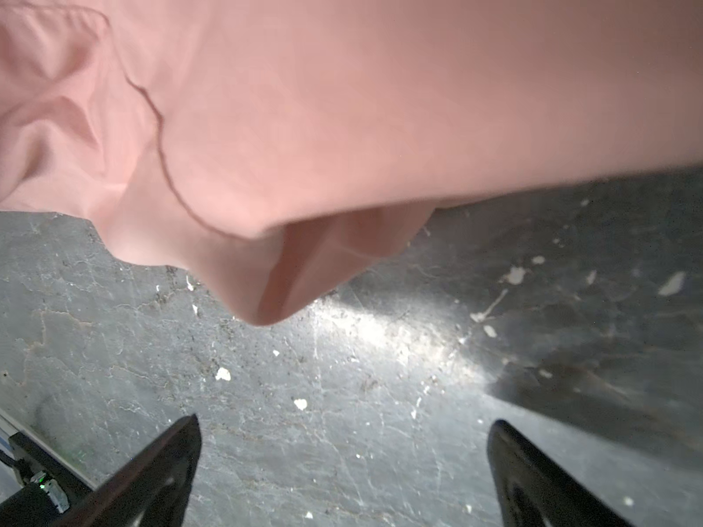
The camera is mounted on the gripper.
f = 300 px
Input: Tell me the distance from the camera to the point at [356, 379]. Round it.
Output: 13 cm
Input: Roughly how much farther back than the point at [623, 478] is the point at [435, 506]? Round it.
Output: 3 cm
Input: What distance is the point at [1, 460] from the camera at? Round it.
Output: 37 cm
Input: From the camera's point of view, which is nearer: the point at [592, 171] or the point at [518, 394]?
Output: the point at [592, 171]
